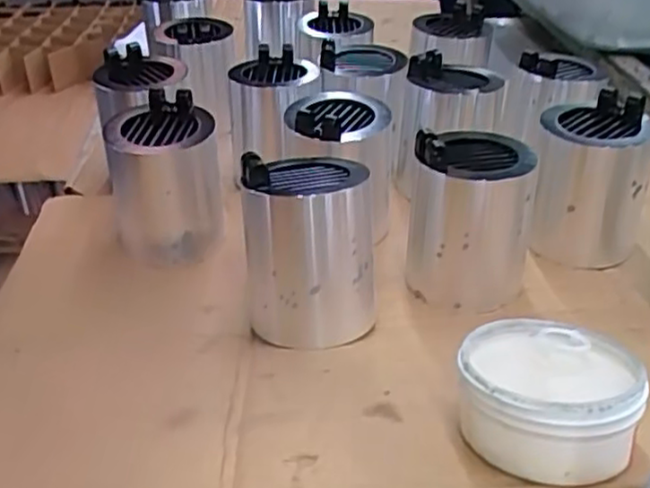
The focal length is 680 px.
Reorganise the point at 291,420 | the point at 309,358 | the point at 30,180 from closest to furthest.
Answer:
the point at 291,420 < the point at 309,358 < the point at 30,180

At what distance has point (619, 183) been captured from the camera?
1.727 feet

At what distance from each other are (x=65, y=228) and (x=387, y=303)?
0.303m

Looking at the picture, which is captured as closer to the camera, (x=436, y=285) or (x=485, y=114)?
(x=436, y=285)

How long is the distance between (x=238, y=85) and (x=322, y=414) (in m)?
0.362

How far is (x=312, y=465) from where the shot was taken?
33.0 cm

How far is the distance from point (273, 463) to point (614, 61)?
76.8cm

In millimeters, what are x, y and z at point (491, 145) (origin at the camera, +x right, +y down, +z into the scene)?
(125, -74, 514)

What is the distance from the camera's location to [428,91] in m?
0.600

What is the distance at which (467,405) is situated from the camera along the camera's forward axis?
0.335 m

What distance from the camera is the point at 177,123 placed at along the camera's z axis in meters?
0.576

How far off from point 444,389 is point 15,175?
150.7 centimetres

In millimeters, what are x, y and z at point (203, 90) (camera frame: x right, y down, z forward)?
(-140, -176, 776)

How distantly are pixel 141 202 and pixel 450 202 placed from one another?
243 mm

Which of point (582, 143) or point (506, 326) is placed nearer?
point (506, 326)

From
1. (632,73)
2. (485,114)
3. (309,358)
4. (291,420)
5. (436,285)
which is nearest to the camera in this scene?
(291,420)

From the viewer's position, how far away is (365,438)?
0.350 meters

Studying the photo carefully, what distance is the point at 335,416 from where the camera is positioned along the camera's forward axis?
1.211 feet

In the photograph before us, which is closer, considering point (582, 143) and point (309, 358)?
point (309, 358)

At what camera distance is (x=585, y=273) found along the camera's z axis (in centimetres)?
56.7

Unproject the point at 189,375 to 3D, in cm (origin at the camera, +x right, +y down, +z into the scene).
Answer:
(-8.8, 8.5, 44.4)

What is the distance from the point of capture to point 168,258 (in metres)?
0.579

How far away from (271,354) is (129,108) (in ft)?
0.889
